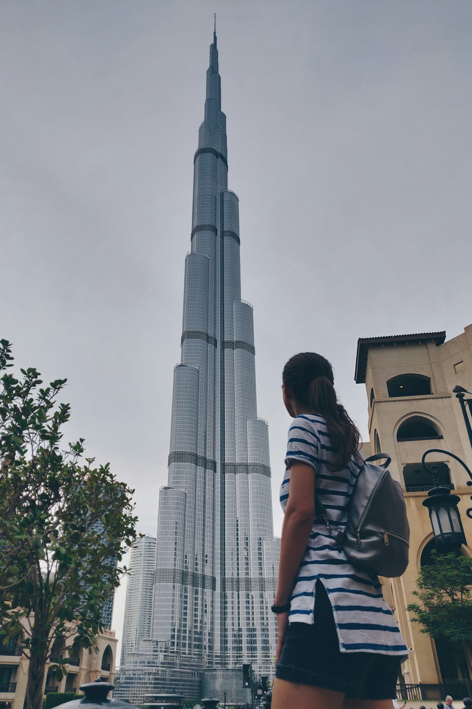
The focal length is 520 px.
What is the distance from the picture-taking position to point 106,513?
12.1m

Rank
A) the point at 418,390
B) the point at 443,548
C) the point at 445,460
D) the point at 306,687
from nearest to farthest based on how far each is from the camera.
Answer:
the point at 306,687
the point at 443,548
the point at 445,460
the point at 418,390

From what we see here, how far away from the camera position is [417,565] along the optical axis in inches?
919

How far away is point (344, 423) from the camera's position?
91.9 inches

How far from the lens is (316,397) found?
239cm

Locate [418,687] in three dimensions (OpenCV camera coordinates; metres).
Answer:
(7.32, 13.37, 20.67)

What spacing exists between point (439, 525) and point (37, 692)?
310 inches

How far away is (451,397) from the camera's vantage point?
27594 mm

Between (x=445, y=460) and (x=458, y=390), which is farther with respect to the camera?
(x=445, y=460)

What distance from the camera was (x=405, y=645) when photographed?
205cm

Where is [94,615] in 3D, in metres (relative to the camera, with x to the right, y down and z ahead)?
(-2.52, 4.65, 9.17)

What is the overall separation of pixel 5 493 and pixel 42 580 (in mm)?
1789

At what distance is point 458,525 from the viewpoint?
7.41 meters

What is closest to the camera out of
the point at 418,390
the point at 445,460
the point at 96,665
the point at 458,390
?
the point at 458,390

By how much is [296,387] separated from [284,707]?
4.31ft

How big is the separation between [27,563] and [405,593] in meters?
18.8

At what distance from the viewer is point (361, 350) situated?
1224 inches

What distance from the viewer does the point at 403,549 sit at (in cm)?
200

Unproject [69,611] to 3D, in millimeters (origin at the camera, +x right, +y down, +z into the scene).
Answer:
(-2649, 4076, 8180)

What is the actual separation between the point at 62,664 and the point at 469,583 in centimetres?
1716

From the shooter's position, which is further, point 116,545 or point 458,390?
point 116,545

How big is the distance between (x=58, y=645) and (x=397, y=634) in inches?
441
